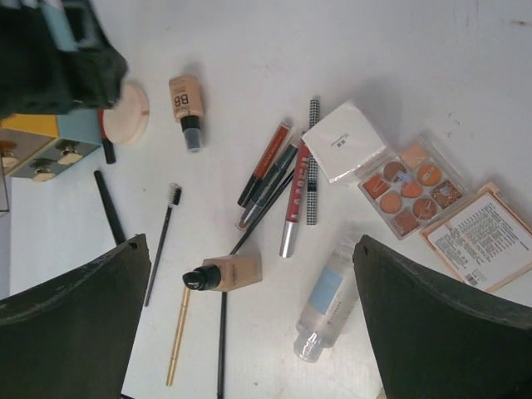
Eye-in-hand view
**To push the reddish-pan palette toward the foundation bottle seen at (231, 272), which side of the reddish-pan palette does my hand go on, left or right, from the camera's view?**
Right.

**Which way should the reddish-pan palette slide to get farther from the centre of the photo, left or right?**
Right.

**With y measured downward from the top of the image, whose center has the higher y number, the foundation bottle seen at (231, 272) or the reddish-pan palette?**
The foundation bottle.

